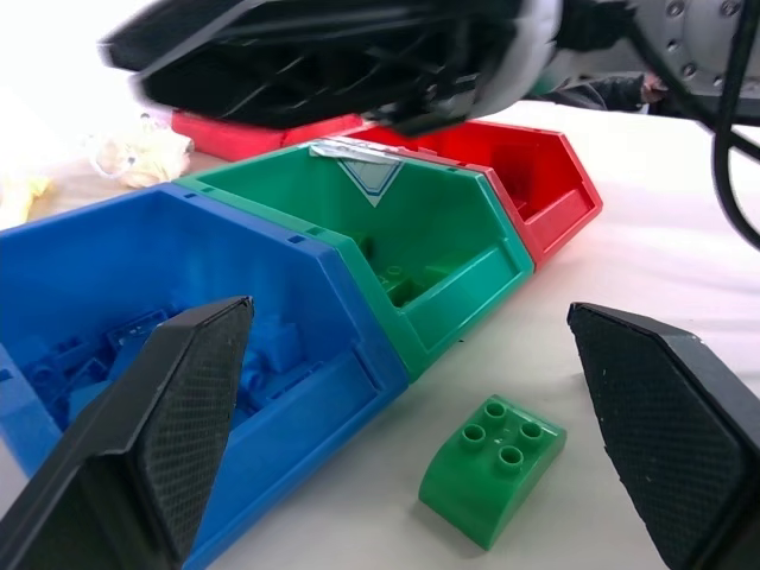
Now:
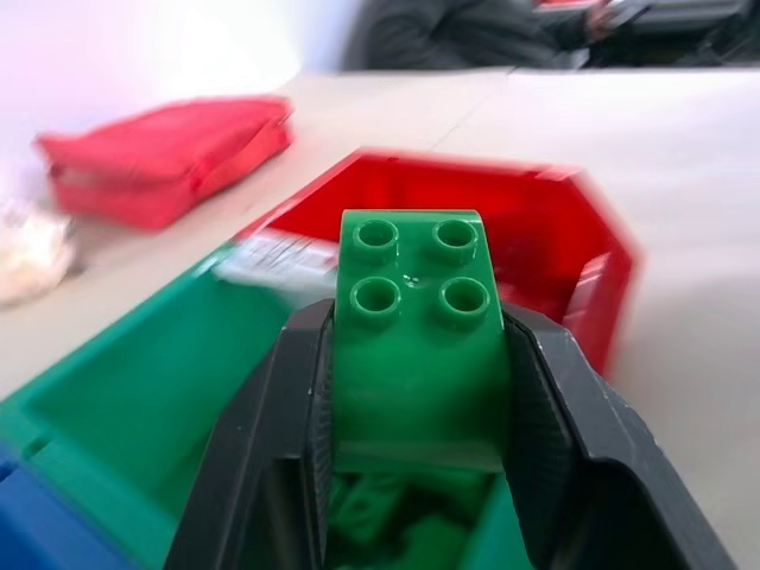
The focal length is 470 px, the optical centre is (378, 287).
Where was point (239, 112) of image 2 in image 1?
hidden
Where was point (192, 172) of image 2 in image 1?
hidden
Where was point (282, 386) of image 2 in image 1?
on the gripper
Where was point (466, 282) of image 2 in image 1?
moved
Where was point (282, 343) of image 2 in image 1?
on the gripper
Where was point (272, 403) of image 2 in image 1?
on the gripper
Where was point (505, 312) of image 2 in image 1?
on the gripper
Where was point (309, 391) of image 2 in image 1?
on the gripper
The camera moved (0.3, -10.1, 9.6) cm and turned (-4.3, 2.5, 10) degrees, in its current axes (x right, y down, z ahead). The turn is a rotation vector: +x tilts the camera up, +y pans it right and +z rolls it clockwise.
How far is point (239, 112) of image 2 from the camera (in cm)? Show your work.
Match in image 1: hidden, so can't triangulate
Depth ≈ 51.6 cm
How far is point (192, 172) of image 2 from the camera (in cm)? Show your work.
Match in image 1: hidden, so can't triangulate
Depth ≈ 42.0 cm
